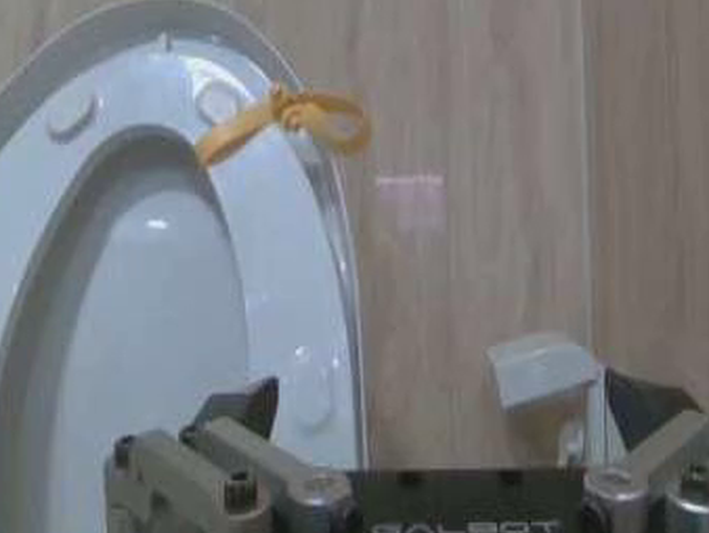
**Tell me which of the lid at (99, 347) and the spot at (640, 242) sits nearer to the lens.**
The lid at (99, 347), it seems.

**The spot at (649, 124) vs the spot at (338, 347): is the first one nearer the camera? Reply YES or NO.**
NO

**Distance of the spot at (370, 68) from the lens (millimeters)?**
Maybe 919 millimetres.

